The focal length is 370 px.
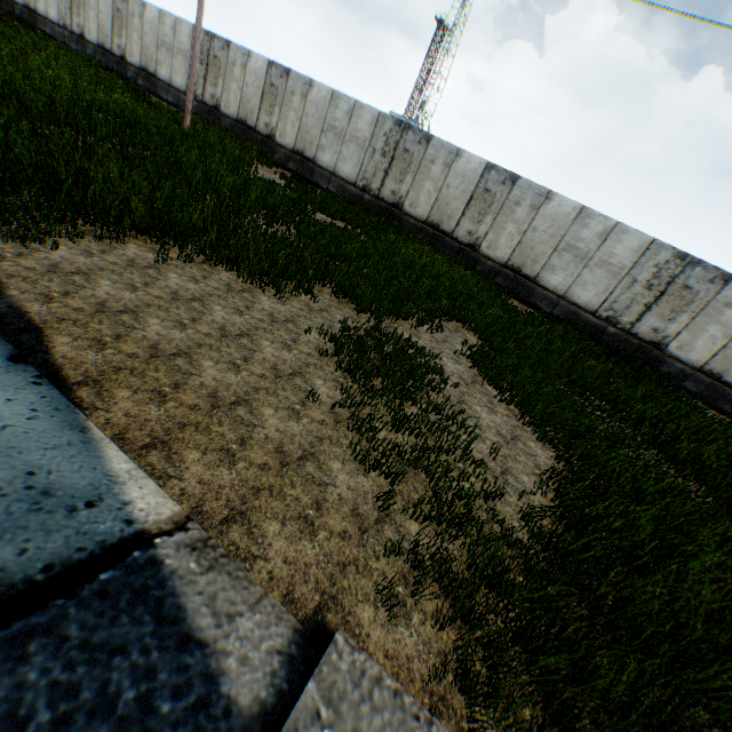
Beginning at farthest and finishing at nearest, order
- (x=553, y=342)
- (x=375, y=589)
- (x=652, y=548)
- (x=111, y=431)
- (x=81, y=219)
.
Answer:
1. (x=553, y=342)
2. (x=81, y=219)
3. (x=652, y=548)
4. (x=111, y=431)
5. (x=375, y=589)

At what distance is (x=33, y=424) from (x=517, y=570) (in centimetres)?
434

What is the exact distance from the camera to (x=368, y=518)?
11.7ft

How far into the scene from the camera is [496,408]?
21.1 feet

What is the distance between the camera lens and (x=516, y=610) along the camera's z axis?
3.38 metres

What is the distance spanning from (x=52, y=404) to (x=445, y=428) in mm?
4304

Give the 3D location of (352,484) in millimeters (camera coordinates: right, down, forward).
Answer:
(-137, 1235, 3818)

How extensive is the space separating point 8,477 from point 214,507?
134 cm

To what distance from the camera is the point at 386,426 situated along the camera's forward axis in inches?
182

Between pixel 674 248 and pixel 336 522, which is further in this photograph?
pixel 674 248

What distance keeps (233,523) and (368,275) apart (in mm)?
7165

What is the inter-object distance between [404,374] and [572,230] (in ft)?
35.8

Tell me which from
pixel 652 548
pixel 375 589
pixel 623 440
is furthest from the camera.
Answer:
pixel 623 440

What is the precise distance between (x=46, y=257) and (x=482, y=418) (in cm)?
664

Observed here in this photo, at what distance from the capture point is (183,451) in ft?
11.0

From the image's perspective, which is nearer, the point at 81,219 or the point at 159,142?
the point at 81,219

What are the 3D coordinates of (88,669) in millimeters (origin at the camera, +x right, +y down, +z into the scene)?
(-1374, 1505, 1813)

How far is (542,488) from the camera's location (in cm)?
483

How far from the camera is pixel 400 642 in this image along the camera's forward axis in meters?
2.78

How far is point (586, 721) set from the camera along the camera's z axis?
2844mm

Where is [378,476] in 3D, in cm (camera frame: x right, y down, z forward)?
(13, 122, 405)

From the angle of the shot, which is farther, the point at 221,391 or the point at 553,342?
the point at 553,342

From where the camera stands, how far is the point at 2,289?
13.4ft
